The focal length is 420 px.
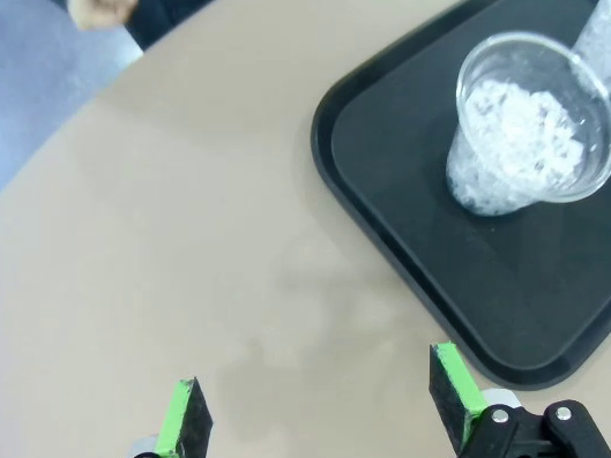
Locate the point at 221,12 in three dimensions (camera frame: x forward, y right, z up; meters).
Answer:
(0.336, -0.075, 0.195)

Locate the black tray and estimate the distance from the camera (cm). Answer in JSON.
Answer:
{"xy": [392, 189], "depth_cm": 28.8}

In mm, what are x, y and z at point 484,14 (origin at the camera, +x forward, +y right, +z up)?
(308, 155, 187)

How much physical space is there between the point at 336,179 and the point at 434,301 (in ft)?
0.352

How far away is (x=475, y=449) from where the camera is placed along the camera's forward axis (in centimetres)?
8.1

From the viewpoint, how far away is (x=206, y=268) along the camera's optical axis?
0.293m

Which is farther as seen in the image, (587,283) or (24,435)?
(24,435)

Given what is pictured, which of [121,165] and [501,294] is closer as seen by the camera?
[501,294]

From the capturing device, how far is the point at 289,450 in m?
0.262

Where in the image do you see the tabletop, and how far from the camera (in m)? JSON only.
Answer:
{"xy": [161, 247], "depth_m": 0.300}

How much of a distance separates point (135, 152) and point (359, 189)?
7.13 inches

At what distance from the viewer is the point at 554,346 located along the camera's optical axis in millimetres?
254

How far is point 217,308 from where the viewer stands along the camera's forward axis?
11.29 inches

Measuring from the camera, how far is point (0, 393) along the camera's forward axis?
0.963ft

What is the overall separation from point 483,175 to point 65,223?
31.7 cm

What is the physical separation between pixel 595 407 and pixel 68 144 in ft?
1.600

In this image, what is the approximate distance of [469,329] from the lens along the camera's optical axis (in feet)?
0.863

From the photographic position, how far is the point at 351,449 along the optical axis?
0.258m

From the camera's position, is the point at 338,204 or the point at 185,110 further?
the point at 185,110
